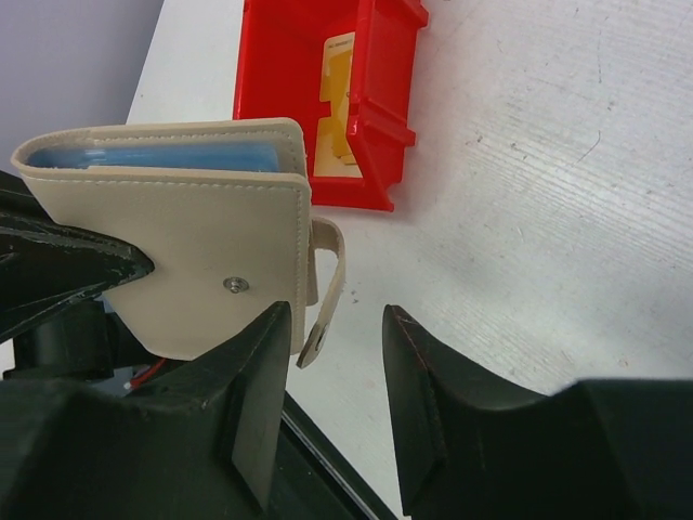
Query: how far between pixel (343, 463) and pixel (329, 24)
Use cm. Just the number.
Result: 36.8
Query: From the camera's point of view, which is nearer: pixel (310, 380) or pixel (312, 236)?
Result: pixel (312, 236)
Query: Is pixel (122, 459) at less than 2 centimeters from the camera?
Result: no
Query: Pixel (91, 116) and pixel (329, 24): which one is nearer to the camera?
Result: pixel (329, 24)
